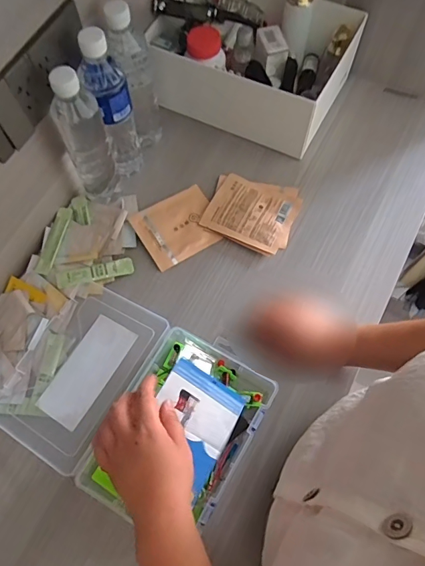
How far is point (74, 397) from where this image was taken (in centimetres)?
53.6

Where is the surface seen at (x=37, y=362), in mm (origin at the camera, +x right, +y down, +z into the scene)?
(-246, 113, 571)

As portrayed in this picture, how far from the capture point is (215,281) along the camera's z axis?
62.3 centimetres

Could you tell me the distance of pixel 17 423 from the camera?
522mm

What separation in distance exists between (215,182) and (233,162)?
0.045 m

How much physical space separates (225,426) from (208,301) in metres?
0.193

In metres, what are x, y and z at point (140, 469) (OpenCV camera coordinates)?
(-0.068, 0.175, 0.376)

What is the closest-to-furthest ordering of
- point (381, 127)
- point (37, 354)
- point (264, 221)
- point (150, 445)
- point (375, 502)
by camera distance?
point (375, 502), point (150, 445), point (37, 354), point (264, 221), point (381, 127)

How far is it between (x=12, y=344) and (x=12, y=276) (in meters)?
0.100

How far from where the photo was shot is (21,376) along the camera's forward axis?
553 millimetres

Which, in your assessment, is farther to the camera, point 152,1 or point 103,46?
point 152,1

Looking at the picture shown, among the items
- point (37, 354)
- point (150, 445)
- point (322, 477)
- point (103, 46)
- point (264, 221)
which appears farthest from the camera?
point (264, 221)

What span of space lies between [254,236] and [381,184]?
22.8 cm

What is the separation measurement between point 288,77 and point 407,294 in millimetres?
603

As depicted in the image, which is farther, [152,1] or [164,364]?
[152,1]

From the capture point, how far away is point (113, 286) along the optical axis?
24.09 inches

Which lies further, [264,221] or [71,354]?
[264,221]

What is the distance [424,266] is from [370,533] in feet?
2.969

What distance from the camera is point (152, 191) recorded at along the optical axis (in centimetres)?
76.1

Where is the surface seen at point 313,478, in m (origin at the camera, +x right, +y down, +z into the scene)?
(0.079, 0.155, 0.323)

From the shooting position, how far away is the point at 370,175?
692mm

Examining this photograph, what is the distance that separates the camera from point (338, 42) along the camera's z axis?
0.696 metres

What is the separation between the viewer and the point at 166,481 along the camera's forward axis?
0.369 metres
